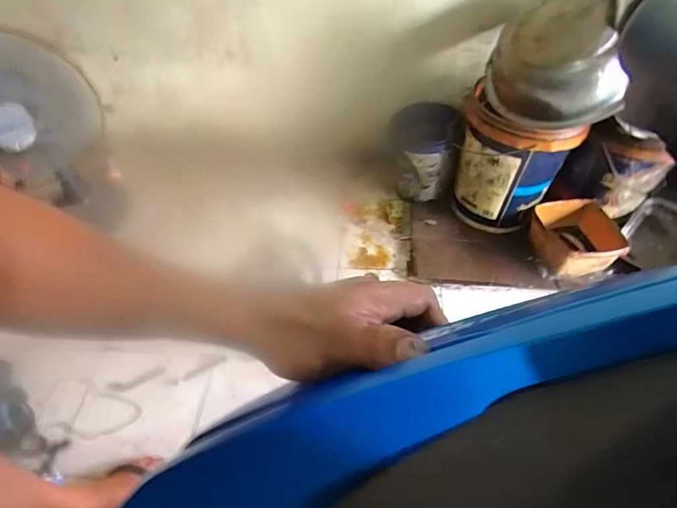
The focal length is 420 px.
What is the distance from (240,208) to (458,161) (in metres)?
1.053

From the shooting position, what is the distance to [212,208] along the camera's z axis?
6.434 feet

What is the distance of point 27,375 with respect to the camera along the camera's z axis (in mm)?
1075

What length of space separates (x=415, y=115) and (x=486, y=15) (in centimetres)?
38.4

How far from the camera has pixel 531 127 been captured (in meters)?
1.041

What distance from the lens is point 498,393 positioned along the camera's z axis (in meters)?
0.170

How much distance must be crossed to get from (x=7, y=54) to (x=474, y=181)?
48.52 inches

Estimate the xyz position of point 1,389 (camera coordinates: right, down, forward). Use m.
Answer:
(-0.828, 0.334, 1.045)

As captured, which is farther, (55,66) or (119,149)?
(119,149)

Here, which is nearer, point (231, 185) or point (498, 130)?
point (498, 130)

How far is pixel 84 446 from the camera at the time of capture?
973 millimetres

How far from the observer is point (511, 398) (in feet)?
0.545

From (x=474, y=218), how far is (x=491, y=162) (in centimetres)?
22.5

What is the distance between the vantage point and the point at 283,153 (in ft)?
5.918

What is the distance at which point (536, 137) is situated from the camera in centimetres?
104.2

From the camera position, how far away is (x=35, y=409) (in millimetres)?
1024

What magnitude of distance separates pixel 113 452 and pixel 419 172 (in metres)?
1.094

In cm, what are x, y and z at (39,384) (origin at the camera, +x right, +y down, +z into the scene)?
(-74.7, 32.5, 106.1)

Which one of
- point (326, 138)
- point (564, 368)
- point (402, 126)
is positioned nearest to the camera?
point (564, 368)

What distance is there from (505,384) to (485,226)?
4.044 feet

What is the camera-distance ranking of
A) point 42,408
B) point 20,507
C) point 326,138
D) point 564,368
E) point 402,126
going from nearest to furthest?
point 564,368
point 20,507
point 42,408
point 402,126
point 326,138

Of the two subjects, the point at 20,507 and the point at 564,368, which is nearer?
the point at 564,368

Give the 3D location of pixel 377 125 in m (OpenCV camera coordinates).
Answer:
(0.154, -0.504, 1.667)
